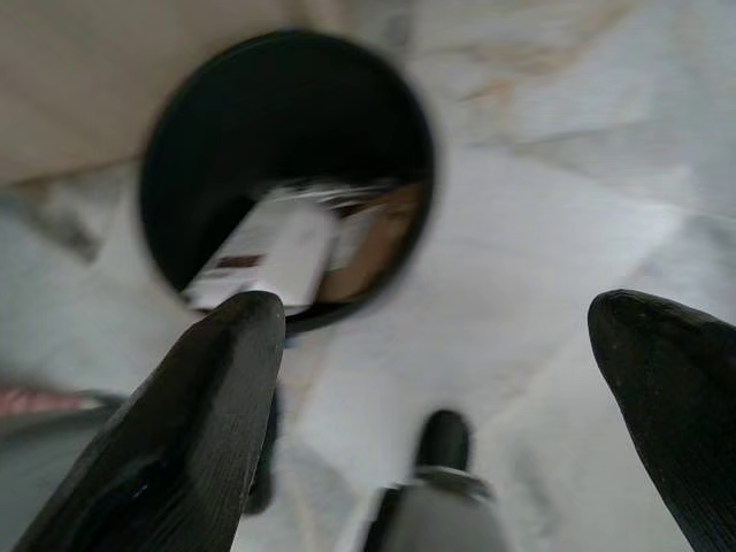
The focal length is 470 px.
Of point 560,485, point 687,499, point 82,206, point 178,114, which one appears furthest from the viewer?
point 82,206

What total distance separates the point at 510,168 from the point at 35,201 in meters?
0.83

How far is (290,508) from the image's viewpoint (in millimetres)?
648

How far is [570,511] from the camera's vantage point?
59.0cm

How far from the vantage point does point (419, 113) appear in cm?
39.5

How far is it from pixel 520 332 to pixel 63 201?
0.81 metres

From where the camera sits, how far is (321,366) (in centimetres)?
66.5

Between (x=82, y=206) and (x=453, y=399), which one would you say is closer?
(x=453, y=399)

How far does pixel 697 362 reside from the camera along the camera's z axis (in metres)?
0.07

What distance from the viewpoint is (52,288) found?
84.3 centimetres

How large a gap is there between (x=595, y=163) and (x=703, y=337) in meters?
0.65

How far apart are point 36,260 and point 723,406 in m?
1.02

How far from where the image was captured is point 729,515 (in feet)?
0.20

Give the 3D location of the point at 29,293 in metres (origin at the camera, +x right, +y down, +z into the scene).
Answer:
(-0.609, 0.044, 0.852)

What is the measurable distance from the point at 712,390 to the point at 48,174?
0.94 m

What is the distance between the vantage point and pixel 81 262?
0.83 meters

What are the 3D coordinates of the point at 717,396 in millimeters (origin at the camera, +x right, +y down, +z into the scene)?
(49, 18, 65)

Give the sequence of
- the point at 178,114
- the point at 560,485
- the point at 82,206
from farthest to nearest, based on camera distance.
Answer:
the point at 82,206 → the point at 560,485 → the point at 178,114

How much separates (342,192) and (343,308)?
205mm

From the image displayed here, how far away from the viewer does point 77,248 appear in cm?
83.6

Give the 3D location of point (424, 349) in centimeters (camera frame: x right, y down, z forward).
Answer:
(8.3, 10.9, 64.4)

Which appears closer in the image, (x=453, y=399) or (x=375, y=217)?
(x=375, y=217)

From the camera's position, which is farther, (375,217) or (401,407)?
(401,407)
